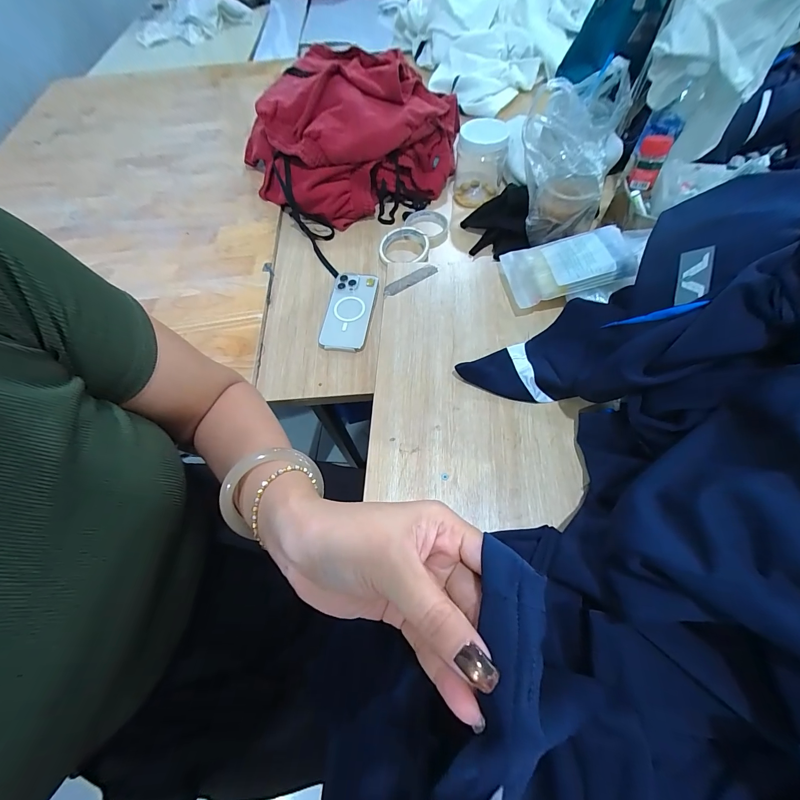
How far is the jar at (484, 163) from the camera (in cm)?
69.4
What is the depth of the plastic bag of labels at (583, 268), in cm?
52.1
